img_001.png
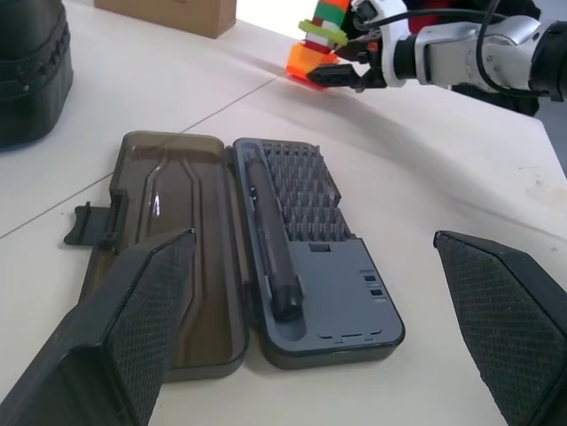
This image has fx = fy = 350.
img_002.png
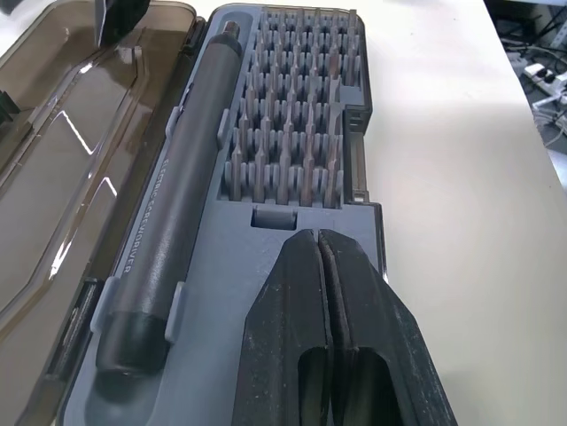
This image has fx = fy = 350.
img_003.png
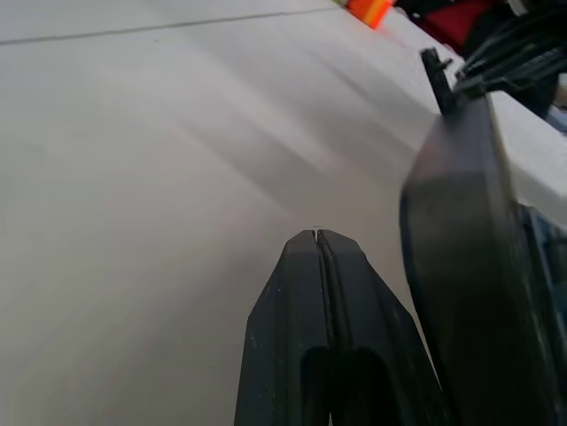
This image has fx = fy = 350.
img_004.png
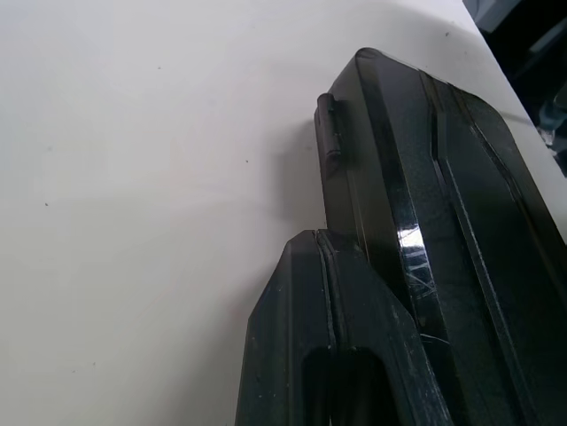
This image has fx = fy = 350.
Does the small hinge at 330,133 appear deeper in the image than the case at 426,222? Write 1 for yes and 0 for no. 1
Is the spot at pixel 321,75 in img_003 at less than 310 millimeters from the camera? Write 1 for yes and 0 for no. 1
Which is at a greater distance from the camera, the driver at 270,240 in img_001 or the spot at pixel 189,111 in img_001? The spot at pixel 189,111 in img_001
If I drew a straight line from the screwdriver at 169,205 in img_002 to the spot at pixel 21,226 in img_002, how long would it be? 62 millimeters
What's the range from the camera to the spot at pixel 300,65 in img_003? 225 millimeters
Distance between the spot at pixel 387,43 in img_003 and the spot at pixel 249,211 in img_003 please 340 millimeters
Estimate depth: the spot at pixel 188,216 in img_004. 100 millimeters
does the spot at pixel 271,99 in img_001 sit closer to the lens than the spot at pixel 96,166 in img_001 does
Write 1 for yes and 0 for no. 0
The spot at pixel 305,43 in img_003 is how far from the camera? 256 millimeters
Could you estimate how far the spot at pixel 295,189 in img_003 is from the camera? 142 millimeters
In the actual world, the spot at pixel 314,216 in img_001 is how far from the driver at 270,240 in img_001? 50 millimeters
